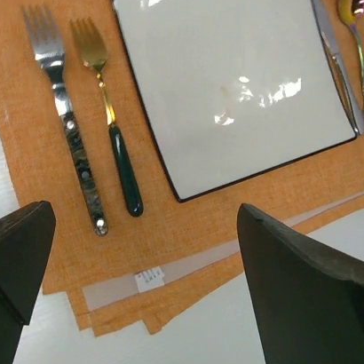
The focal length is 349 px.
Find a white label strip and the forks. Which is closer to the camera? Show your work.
White label strip: pixel (151, 276), depth ~ 32.9 cm
Forks: pixel (66, 123), depth ~ 29.7 cm
Compare the depths: 29.7 < 32.9
Closer to the camera: forks
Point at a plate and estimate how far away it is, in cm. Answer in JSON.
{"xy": [231, 70], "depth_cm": 34.6}
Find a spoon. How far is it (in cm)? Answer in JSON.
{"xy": [357, 38], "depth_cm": 39.2}
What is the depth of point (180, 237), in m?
0.33
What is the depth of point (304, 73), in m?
0.37
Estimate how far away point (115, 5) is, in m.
0.31
